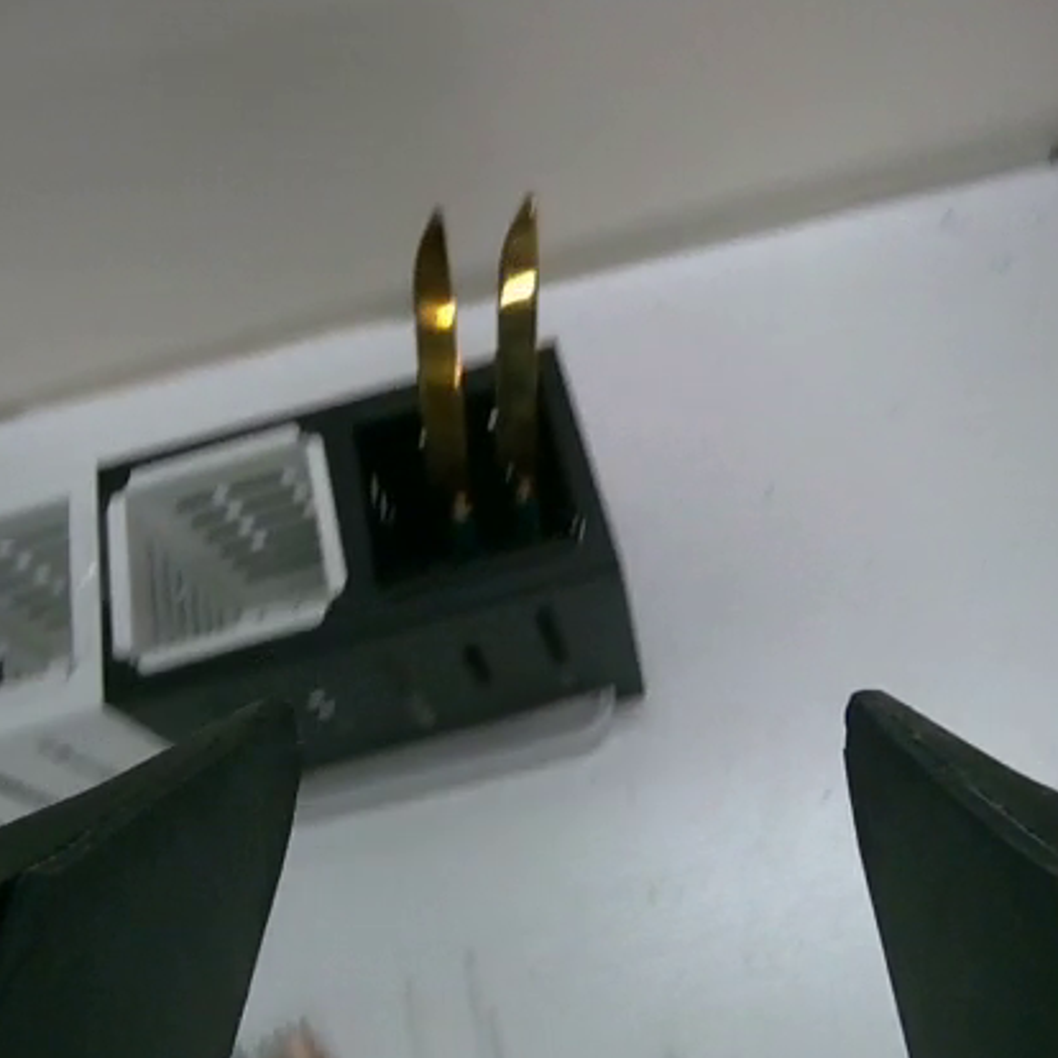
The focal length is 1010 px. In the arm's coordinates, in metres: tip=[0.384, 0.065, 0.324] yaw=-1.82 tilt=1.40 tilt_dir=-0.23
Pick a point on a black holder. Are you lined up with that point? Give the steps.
Black holder: at (484, 619)
Where the gripper would land, going straight down: (680, 1002)
Error right in the image: about -0.057 m
Error up in the image: about 0.112 m
Image right, in the arm's axes = (cos(yaw), sin(yaw)) = (cos(-1.82), sin(-1.82)) = (-0.247, -0.969)
Image up, in the arm's axes = (-sin(yaw), cos(yaw)) = (0.969, -0.247)
Move = error right * image right + error up * image up = -0.057 * (-0.247, -0.969) + 0.112 * (0.969, -0.247) = (0.123, 0.028) m
Target = tip + move = (0.384, 0.065) + (0.123, 0.028) = (0.507, 0.093) m
Length of the move = sqrt(0.123^2 + 0.028^2) = 0.126 m
Lined up (within 0.02 m)? 0.126 >= 0.02, so no
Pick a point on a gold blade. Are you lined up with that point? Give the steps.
Gold blade: at (517, 261)
Where the gripper would land, going straight down: (680, 1002)
Error right in the image: about -0.038 m
Error up in the image: about 0.228 m
Image right, in the arm's axes = (cos(yaw), sin(yaw)) = (cos(-1.82), sin(-1.82)) = (-0.247, -0.969)
Image up, in the arm's axes = (-sin(yaw), cos(yaw)) = (0.969, -0.247)
Move = error right * image right + error up * image up = -0.038 * (-0.247, -0.969) + 0.228 * (0.969, -0.247) = (0.230, -0.019) m
Target = tip + move = (0.384, 0.065) + (0.230, -0.019) = (0.614, 0.046) m
Length of the move = sqrt(0.230^2 + (-0.019)^2) = 0.231 m
Lined up (within 0.02 m)? 0.231 >= 0.02, so no
